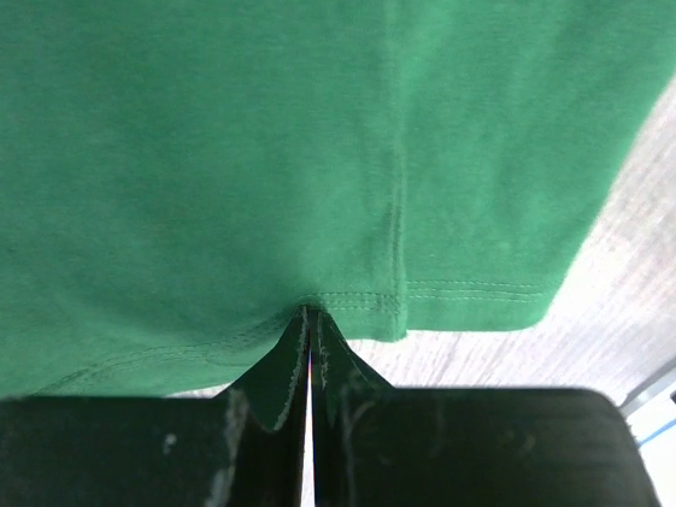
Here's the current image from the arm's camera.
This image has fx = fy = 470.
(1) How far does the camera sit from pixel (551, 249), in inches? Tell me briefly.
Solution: The depth of pixel (551, 249) is 6.3 in.
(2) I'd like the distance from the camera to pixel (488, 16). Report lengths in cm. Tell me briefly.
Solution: The range from the camera to pixel (488, 16) is 9.9 cm.
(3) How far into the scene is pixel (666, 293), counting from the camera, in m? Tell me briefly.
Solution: The z-distance from the camera to pixel (666, 293) is 0.218 m.
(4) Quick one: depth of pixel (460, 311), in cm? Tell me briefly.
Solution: The distance between the lens and pixel (460, 311) is 17.4 cm.
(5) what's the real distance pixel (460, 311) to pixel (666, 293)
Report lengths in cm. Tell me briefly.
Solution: Pixel (460, 311) and pixel (666, 293) are 11.5 cm apart.
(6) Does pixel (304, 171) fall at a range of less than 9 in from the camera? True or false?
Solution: True.
